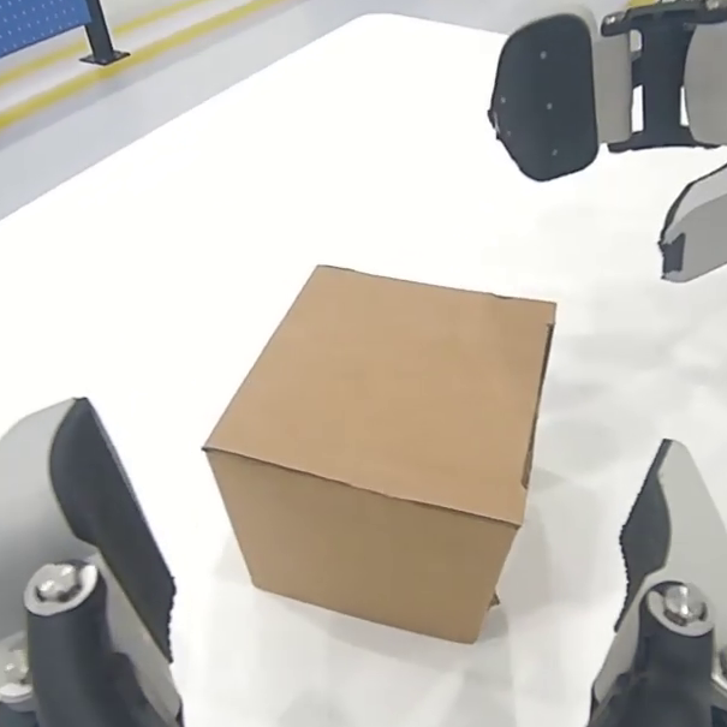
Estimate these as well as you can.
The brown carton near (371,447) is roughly 0.078m across.
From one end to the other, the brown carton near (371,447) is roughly 0.110m.
